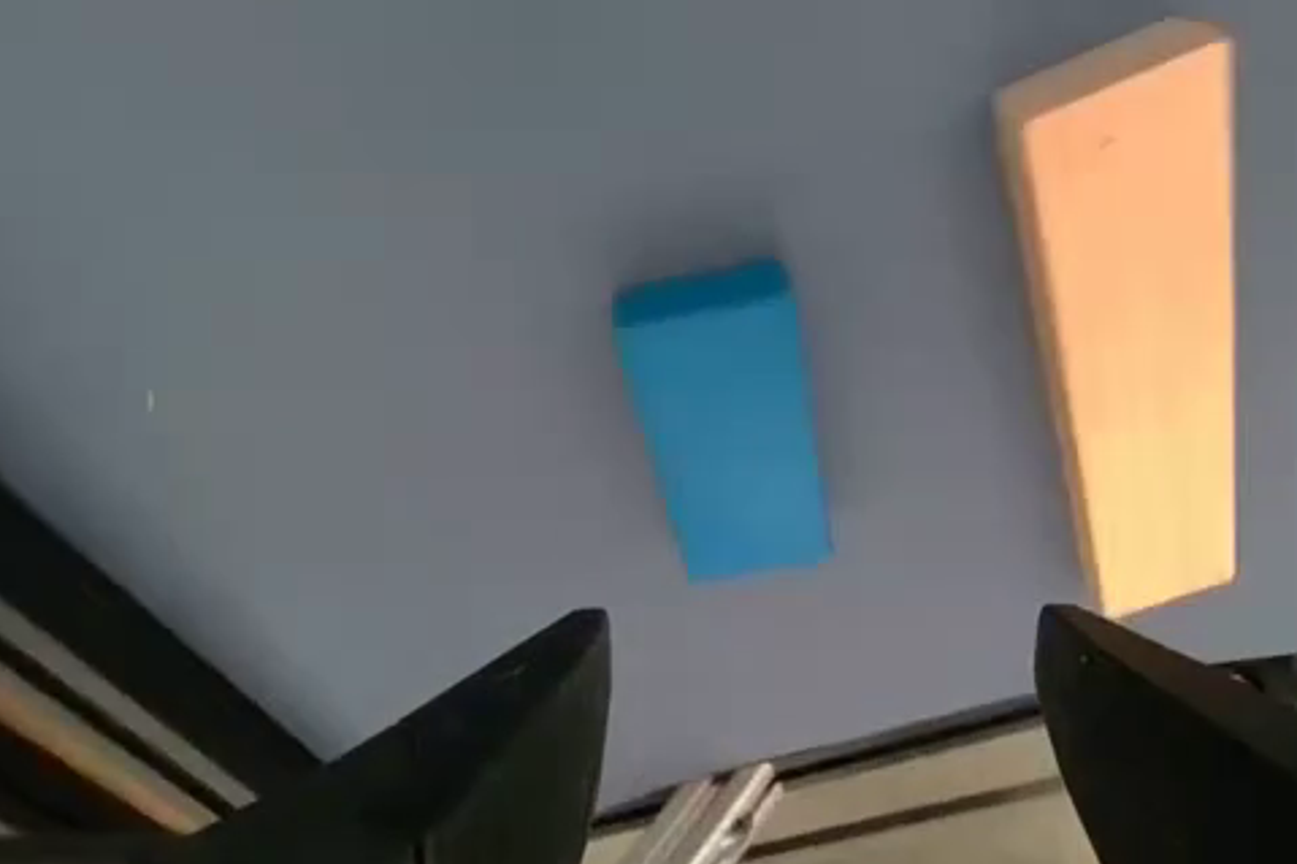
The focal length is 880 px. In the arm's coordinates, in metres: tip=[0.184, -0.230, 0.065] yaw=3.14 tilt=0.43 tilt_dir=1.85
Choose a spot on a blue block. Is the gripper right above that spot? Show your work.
Blue block: at (727, 418)
Going straight down, the gripper lands at: (761, 407)
Gap right in the picture ≈ -0.005 m
Gap up in the picture ≈ -0.002 m
Picture right, in the arm's axes = (cos(yaw), sin(yaw)) = (cos(3.14), sin(3.14)) = (-1.000, 0.002)
Picture up, in the arm's axes = (-sin(yaw), cos(yaw)) = (-0.002, -1.000)
Move = gap right × picture right + gap up × picture up = -0.005 × (-1.000, 0.002) + (-0.002) × (-0.002, -1.000) = (0.005, 0.002) m
Target = tip + move = (0.184, -0.230) + (0.005, 0.002) = (0.189, -0.228) m
Distance to move = √(0.005² + 0.002²) = 0.005 m
Lined up (within 0.02 m)? 0.005 < 0.02, so yes
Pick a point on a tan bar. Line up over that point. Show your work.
Tan bar: at (1135, 312)
Going straight down, the gripper lands at: (761, 407)
Gap right in the picture ≈ 0.061 m
Gap up in the picture ≈ 0.013 m
Picture right, in the arm's axes = (cos(yaw), sin(yaw)) = (cos(3.14), sin(3.14)) = (-1.000, 0.002)
Picture up, in the arm's axes = (-sin(yaw), cos(yaw)) = (-0.002, -1.000)
Move = gap right × picture right + gap up × picture up = 0.061 × (-1.000, 0.002) + 0.013 × (-0.002, -1.000) = (-0.061, -0.013) m
Target = tip + move = (0.184, -0.230) + (-0.061, -0.013) = (0.123, -0.243) m
Distance to move = √((-0.061)² + (-0.013)²) = 0.062 m
Already lined up (within 0.02 m)? 0.062 ≥ 0.02, so no
